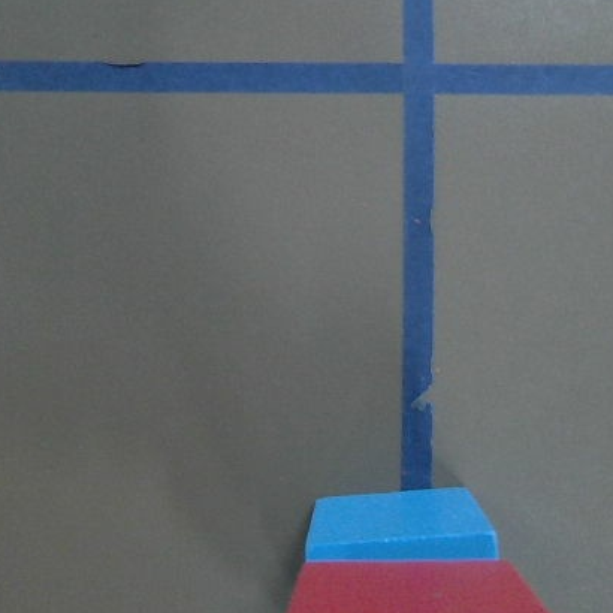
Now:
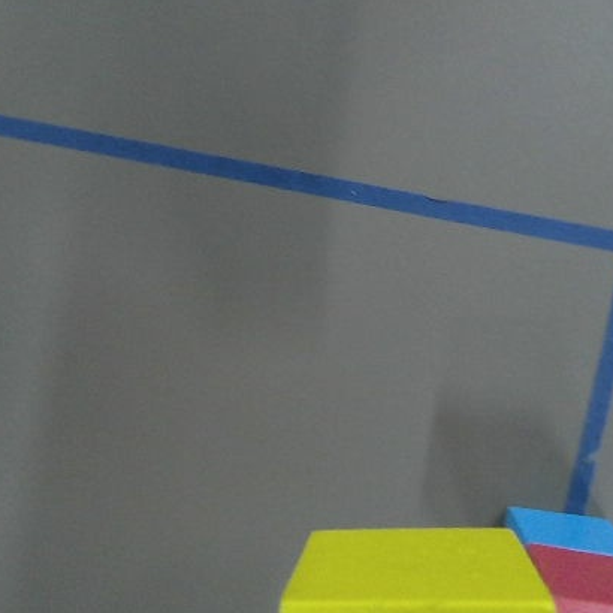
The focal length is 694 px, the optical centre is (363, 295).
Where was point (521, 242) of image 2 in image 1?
[256, 105]
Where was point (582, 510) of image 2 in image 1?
[427, 481]
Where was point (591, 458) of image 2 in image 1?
[423, 400]
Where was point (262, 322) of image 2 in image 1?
out of view
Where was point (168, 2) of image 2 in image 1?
out of view
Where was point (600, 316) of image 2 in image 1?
[392, 189]
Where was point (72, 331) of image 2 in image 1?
out of view
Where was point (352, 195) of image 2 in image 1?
out of view
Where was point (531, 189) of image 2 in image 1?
[256, 26]
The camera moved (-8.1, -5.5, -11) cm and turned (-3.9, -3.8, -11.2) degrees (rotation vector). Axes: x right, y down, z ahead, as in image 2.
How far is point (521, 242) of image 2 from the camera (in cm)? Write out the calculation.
Match in image 1: (256, 105)
Lens distortion: small
With the camera's turn undone = (256, 105) rotated by (3.9, 3.8, 11.2) degrees = (345, 42)
Shift in y = 42 - 242 = -200 px
Pixels from centre = 42 - 295 = -253 px
Depth = (focal length × move down - pixels from centre × move ahead) / shift = (694 × (-5.5) - (-253) × (-11)) / (-200) = (-3817 - 2783) / (-200) = -6600 / (-200) = 33.0 cm
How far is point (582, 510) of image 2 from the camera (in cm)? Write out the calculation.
Match in image 1: (427, 481)
Lens distortion: small
With the camera's turn undone = (427, 481) rotated by (3.9, 3.8, 11.2) degrees = (439, 446)
Shift in x = 439 - 582 = -143 px
Pixels from centre = 439 - 363 = 76 px
Depth = (focal length × move right - pixels from centre × move ahead) / shift = (694 × (-8.1) - 76 × (-11)) / (-143) = (-5621.4 - (-836)) / (-143) = -4785.4 / (-143) = 33.5 cm
